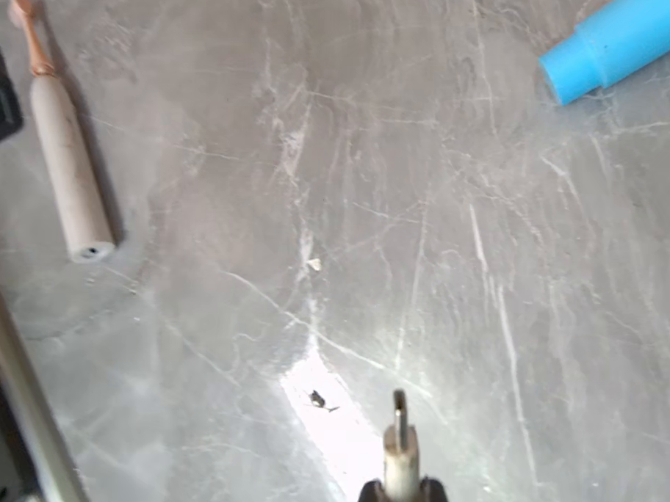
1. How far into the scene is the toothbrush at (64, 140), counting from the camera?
The toothbrush at (64, 140) sits about 13.9 in away.
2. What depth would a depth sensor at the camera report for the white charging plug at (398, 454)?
Approximately 3.6 in.
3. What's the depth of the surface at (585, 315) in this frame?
That's 8.4 in.
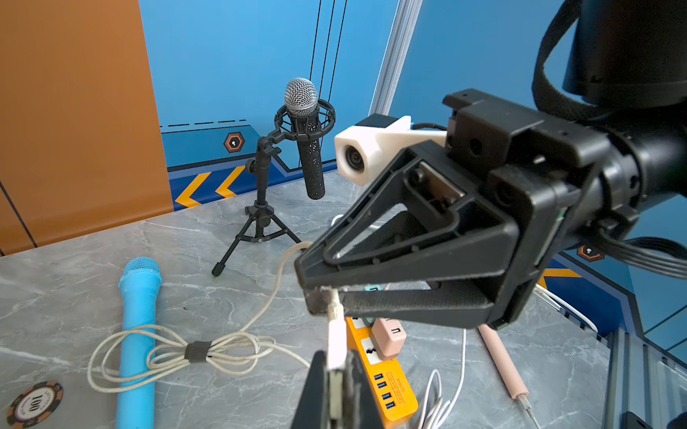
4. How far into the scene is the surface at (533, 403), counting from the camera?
The surface at (533, 403) sits about 15.8 in away.
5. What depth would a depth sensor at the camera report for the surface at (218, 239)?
Approximately 19.4 in.
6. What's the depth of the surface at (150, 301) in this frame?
That's 13.6 in.
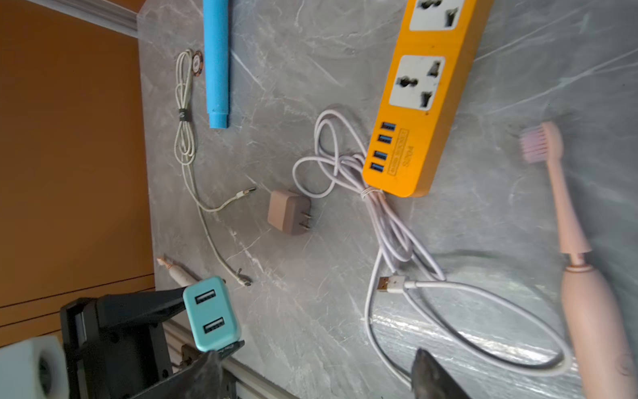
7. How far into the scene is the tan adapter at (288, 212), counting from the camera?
The tan adapter at (288, 212) sits about 12.0 in away.
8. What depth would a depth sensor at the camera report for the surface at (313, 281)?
Approximately 12.6 in.
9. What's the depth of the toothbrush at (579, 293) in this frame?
That's 6.1 in.
